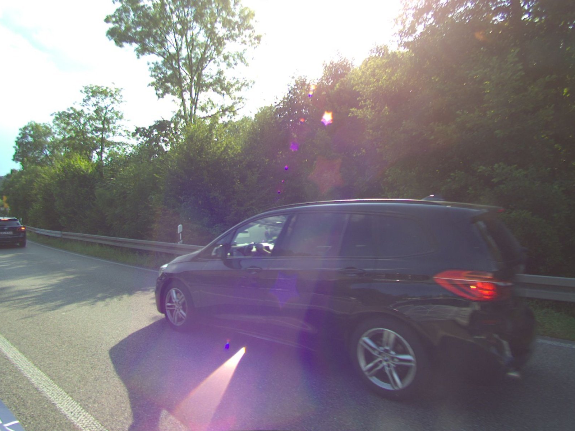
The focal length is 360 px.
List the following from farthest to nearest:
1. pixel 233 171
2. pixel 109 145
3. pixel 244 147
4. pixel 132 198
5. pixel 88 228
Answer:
pixel 109 145 > pixel 88 228 > pixel 132 198 > pixel 244 147 > pixel 233 171

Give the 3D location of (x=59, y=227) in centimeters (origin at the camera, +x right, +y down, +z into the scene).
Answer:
(-1658, 82, 2515)

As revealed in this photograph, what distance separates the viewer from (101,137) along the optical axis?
126ft

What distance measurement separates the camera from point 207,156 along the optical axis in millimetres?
12320

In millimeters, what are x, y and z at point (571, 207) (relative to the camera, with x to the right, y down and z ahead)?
(4722, -141, 6274)

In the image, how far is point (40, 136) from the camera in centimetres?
4687

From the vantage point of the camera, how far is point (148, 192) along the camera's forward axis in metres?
14.8

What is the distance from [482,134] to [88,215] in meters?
17.7

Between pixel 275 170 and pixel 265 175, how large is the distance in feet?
1.76

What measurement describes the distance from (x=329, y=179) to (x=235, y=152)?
12.2ft

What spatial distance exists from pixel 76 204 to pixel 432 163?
19.4 metres

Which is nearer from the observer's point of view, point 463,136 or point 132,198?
point 463,136

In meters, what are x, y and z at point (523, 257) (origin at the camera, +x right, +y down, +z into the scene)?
(1.48, 0.26, 2.34)

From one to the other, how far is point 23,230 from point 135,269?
9842 millimetres

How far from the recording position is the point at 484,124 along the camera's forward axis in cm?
769

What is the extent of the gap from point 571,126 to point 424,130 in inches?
113

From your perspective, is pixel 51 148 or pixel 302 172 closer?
pixel 302 172

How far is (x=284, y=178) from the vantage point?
45.6 ft

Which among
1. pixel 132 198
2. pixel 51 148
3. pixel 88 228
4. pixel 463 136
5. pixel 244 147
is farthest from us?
pixel 51 148

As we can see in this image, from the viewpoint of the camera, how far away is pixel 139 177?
14649 mm

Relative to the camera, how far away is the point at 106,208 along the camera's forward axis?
16.2m

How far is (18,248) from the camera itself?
1685cm

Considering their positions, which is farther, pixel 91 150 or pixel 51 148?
pixel 51 148
